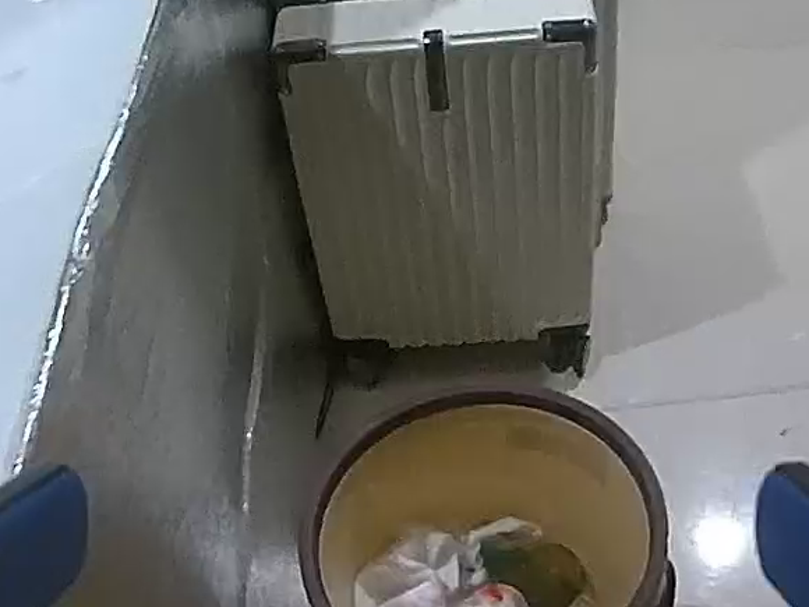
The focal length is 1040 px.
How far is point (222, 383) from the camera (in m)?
0.831
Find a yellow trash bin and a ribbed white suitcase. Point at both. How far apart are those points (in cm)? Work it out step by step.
Yellow trash bin: pixel (488, 454), depth ≈ 78.5 cm
Ribbed white suitcase: pixel (434, 76), depth ≈ 106.5 cm
Gap in the image plane ≈ 32.9 cm
Depth gap = 106.5 − 78.5 = 28.0 cm
Straight-line distance = √(gap in the image plane² + depth gap²) = √(32.9² + 28.0²) = 43.2 cm
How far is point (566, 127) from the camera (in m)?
1.111
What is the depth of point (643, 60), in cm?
186.4
